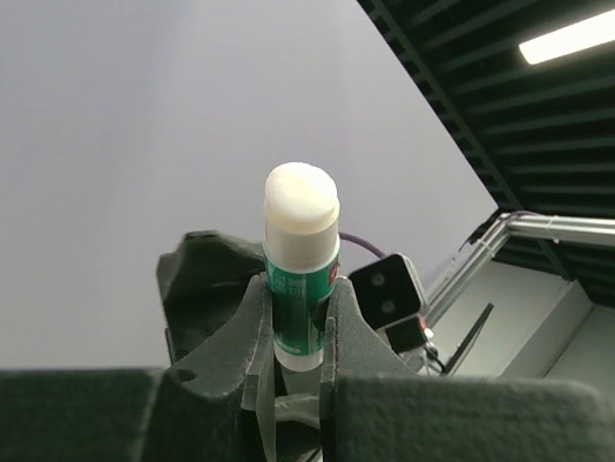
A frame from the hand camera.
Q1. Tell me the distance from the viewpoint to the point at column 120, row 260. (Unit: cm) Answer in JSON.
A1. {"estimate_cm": 73.9}

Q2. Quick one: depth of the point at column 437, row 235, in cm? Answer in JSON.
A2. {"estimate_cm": 91.0}

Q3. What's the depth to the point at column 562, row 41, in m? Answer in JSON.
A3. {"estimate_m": 1.859}

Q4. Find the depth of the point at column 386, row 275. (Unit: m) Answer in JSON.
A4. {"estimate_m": 0.295}

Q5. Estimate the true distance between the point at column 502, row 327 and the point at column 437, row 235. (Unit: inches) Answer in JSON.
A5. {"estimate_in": 107.5}

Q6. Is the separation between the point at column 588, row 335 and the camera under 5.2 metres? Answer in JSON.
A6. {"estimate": true}

